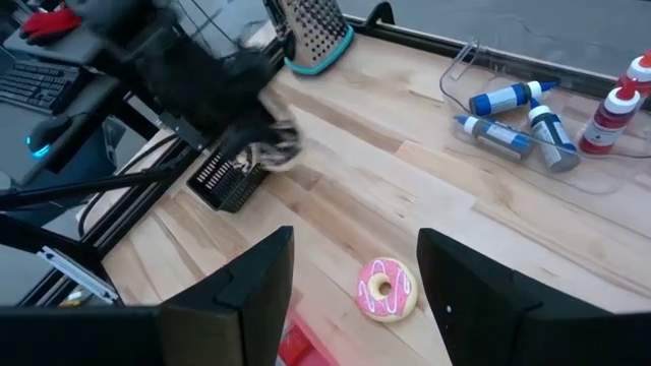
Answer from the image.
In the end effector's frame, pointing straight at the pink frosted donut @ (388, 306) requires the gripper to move down.
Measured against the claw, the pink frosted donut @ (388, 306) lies right.
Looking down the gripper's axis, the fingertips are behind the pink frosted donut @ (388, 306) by 23.9 centimeters.
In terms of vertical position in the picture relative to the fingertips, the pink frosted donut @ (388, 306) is further down.
